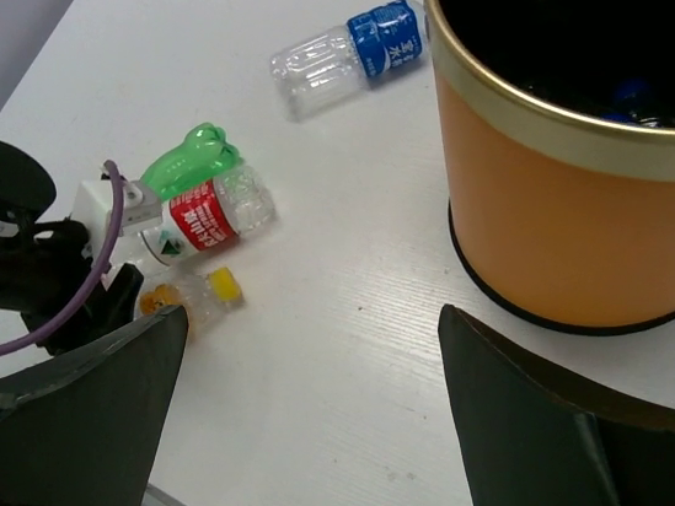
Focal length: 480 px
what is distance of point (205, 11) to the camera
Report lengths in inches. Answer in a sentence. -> That's 27.4 in.
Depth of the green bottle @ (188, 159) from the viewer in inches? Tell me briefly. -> Maybe 20.4 in.
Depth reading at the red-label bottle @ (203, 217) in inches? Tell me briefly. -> Estimated at 19.0 in.
